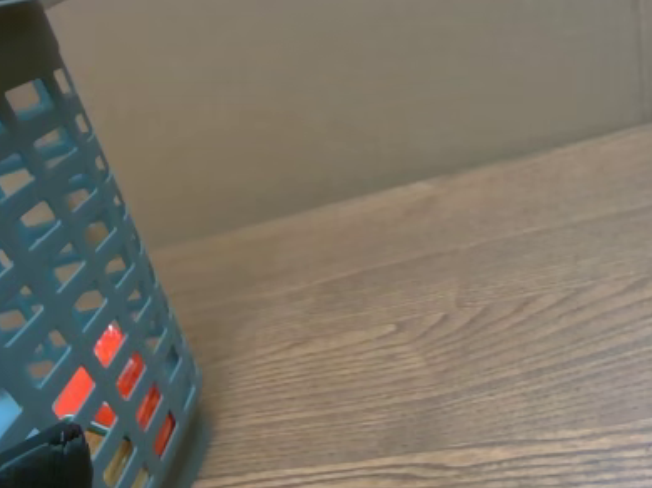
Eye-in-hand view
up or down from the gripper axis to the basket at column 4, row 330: Down.
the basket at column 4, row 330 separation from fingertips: 7.0 in.
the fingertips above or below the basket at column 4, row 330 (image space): Below.
